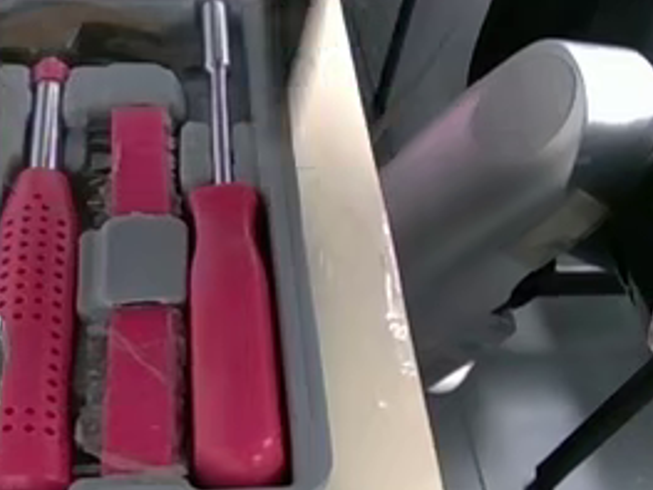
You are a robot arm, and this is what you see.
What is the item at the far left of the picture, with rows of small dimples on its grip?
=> A red-handled hand tool
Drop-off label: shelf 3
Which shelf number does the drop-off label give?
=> Shelf 3
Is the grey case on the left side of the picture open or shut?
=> The grey case is open.
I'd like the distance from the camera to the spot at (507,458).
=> 38.6 inches.
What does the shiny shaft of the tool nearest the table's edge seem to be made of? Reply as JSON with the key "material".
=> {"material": "metal"}
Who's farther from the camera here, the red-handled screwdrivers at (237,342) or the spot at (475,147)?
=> The spot at (475,147).
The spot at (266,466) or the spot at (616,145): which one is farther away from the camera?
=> The spot at (616,145).
